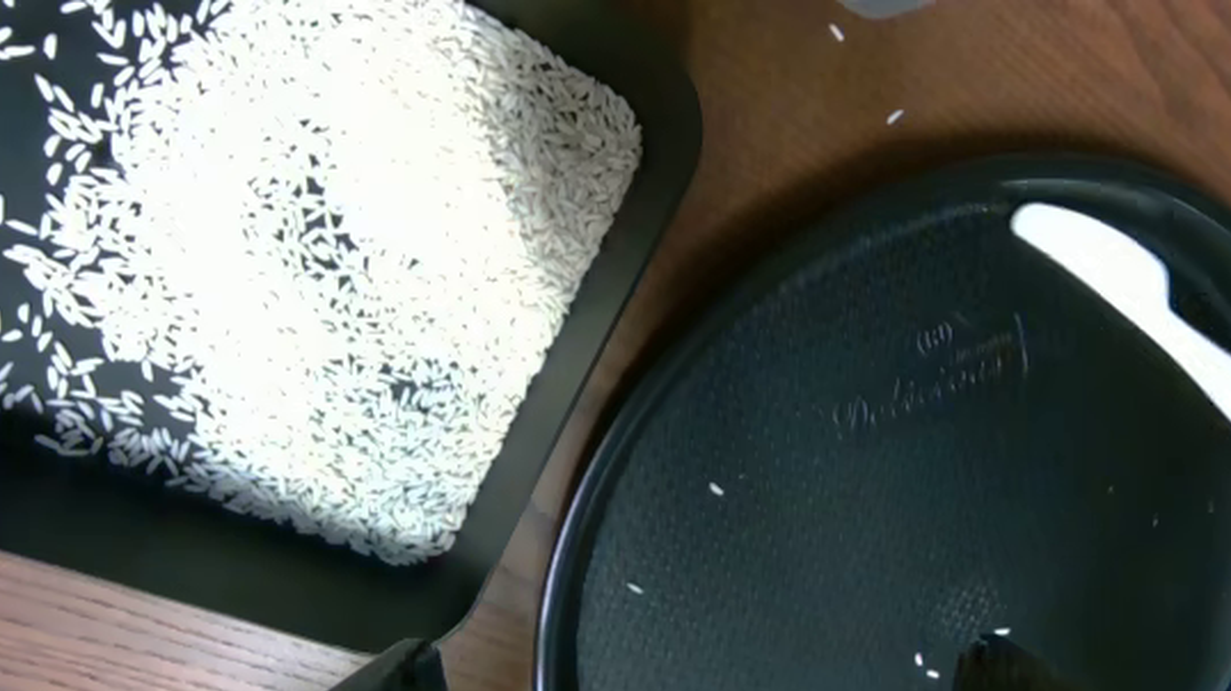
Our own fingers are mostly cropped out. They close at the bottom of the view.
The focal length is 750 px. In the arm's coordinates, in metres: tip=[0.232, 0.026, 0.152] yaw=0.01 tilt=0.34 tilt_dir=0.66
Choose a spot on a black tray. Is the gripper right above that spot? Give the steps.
Black tray: pixel (69, 513)
Where the gripper would land: (572, 402)
Offset right in the image ≈ -0.138 m
Offset up in the image ≈ -0.023 m
Image right, in the arm's axes = (cos(yaw), sin(yaw)) = (cos(0.01), sin(0.01)) = (1.000, 0.010)
Image up, in the arm's axes = (-sin(yaw), cos(yaw)) = (-0.010, 1.000)
Move = offset right * image right + offset up * image up = -0.138 * (1.000, 0.010) + (-0.023) * (-0.010, 1.000) = (-0.138, -0.024) m
Target = tip + move = (0.232, 0.026) + (-0.138, -0.024) = (0.094, 0.002) m
Distance to move = sqrt((-0.138)^2 + (-0.024)^2) = 0.140 m
Lined up (within 0.02 m)? 0.140 >= 0.02, so no
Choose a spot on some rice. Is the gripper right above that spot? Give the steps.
Rice: pixel (319, 252)
Where the gripper would land: (572, 402)
Offset right in the image ≈ -0.071 m
Offset up in the image ≈ 0.047 m
Image right, in the arm's axes = (cos(yaw), sin(yaw)) = (cos(0.01), sin(0.01)) = (1.000, 0.010)
Image up, in the arm's axes = (-sin(yaw), cos(yaw)) = (-0.010, 1.000)
Move = offset right * image right + offset up * image up = -0.071 * (1.000, 0.010) + 0.047 * (-0.010, 1.000) = (-0.071, 0.046) m
Target = tip + move = (0.232, 0.026) + (-0.071, 0.046) = (0.161, 0.072) m
Distance to move = sqrt((-0.071)^2 + 0.046^2) = 0.085 m
Lined up (within 0.02 m)? 0.085 >= 0.02, so no
